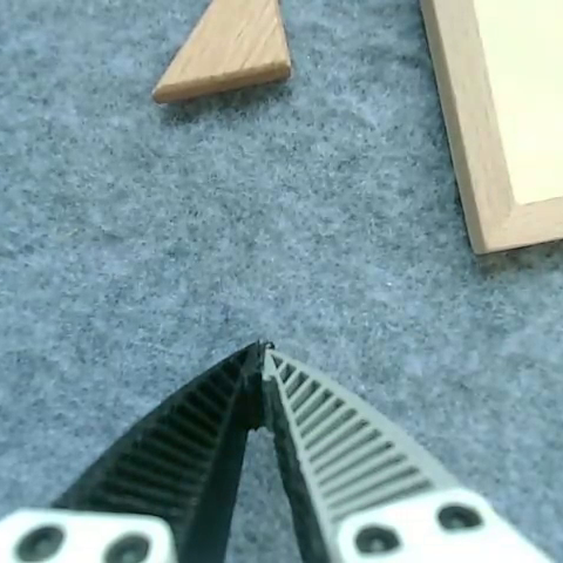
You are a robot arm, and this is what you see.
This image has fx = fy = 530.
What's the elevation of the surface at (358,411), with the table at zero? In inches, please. ~1.2 inches.
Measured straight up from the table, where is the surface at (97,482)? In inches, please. ~1.9 inches.
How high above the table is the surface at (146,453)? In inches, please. ~1.6 inches.
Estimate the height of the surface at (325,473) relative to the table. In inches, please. ~1.8 inches.
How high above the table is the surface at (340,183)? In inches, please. ~0.0 inches.
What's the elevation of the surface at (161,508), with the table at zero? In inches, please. ~2.0 inches.
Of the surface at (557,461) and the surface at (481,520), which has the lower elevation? The surface at (557,461).
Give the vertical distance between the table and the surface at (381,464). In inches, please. ~1.7 inches.
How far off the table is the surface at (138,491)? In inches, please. ~1.9 inches.
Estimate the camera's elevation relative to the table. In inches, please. ~5.2 inches.
